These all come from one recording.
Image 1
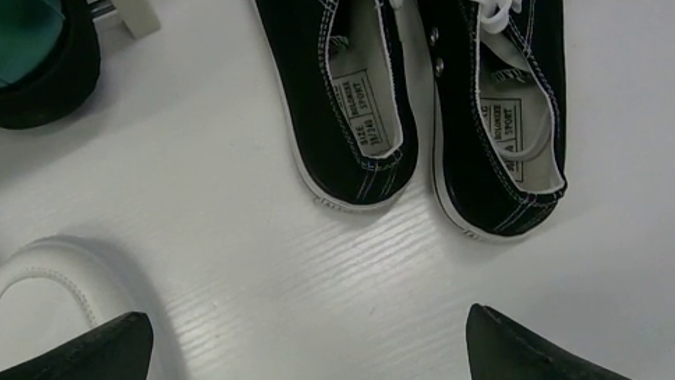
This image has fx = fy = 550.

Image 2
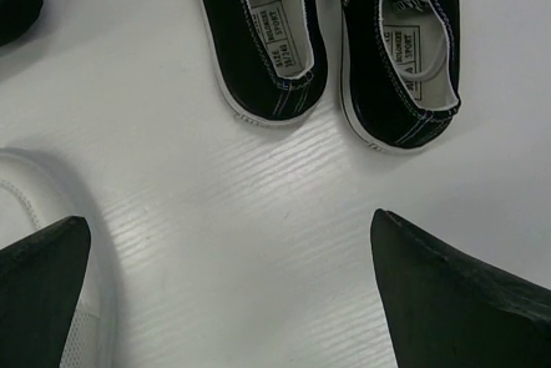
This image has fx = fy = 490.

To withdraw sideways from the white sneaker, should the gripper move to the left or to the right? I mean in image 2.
right

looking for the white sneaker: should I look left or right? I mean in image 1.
left

